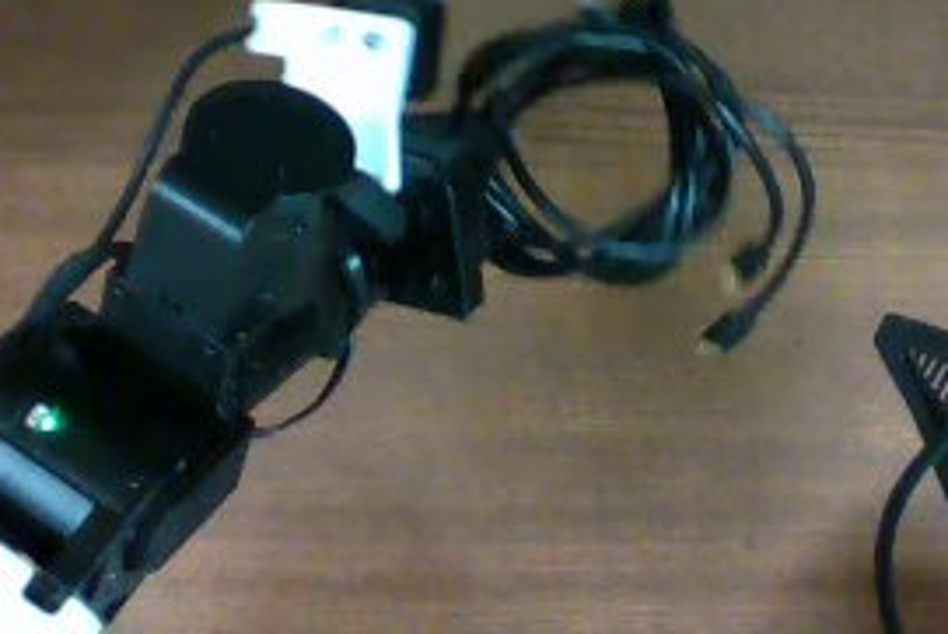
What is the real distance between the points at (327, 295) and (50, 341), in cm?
10.3
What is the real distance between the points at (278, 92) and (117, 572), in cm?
16.0
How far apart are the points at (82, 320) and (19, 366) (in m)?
0.038
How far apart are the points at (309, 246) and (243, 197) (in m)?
0.039
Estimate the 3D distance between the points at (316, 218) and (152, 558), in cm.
11.7
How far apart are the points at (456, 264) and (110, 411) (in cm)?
15.8
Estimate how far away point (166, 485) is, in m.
0.497
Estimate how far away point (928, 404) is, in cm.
59.8
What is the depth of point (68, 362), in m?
0.514
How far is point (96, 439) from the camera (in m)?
0.494
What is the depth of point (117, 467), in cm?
49.0
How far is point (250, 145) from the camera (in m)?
0.510
